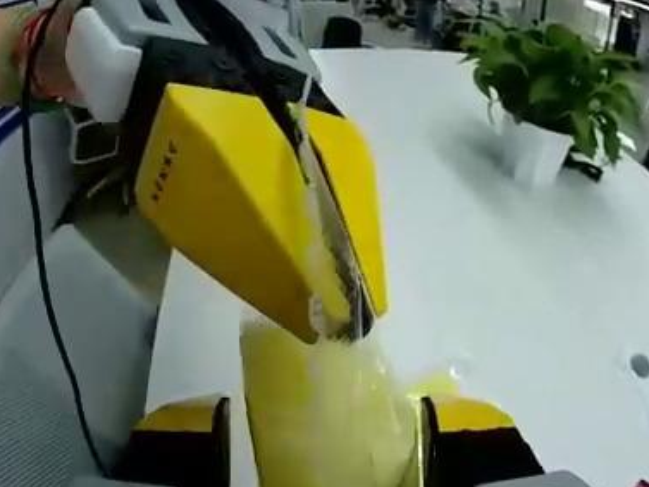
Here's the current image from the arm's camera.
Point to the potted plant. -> (548, 92)
